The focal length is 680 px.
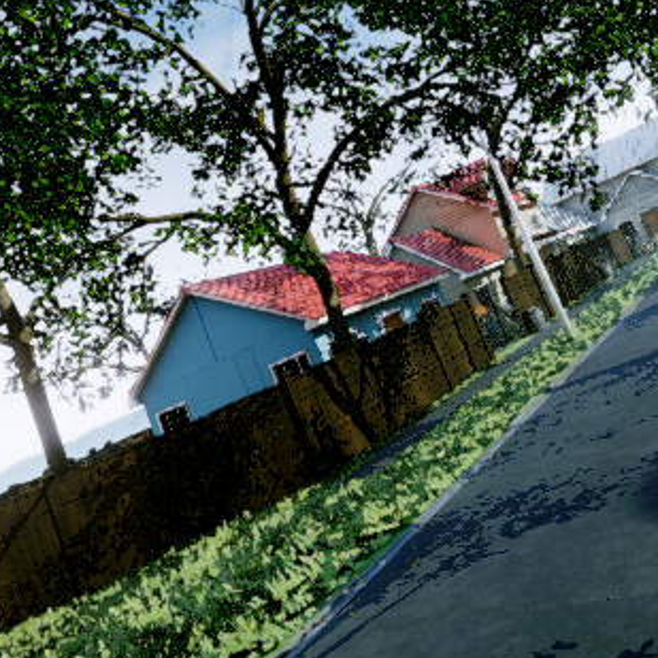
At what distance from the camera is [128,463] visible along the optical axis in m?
16.4

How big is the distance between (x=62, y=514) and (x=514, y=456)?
984 centimetres

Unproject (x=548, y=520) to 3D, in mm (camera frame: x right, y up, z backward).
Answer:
(2709, -2266, -8530)

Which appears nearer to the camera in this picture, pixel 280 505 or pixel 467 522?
pixel 467 522

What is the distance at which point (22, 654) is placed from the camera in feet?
42.6

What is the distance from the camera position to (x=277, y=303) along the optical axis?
25767 millimetres

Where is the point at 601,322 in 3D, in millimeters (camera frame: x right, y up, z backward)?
(9262, 256, -22353)

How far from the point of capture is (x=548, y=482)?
985 cm

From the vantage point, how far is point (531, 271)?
97.8 ft

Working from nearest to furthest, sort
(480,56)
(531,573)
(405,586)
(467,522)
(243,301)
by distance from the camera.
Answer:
(531,573)
(405,586)
(467,522)
(480,56)
(243,301)

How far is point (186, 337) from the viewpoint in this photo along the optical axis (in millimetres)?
28998

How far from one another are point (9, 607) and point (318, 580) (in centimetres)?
899

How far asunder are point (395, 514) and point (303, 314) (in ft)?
46.0

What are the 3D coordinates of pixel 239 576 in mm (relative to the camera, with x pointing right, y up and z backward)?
(-1293, -3736, -11870)

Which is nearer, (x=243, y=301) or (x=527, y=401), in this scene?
(x=527, y=401)

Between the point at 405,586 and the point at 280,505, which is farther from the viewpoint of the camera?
the point at 280,505

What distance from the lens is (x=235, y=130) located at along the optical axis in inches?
868

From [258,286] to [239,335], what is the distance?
2.21m

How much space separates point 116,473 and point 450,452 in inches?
291

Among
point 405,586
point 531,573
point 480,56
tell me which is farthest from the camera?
point 480,56

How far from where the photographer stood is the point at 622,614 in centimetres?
588

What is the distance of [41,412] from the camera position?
19503 millimetres

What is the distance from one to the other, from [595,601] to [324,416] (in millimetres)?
11288
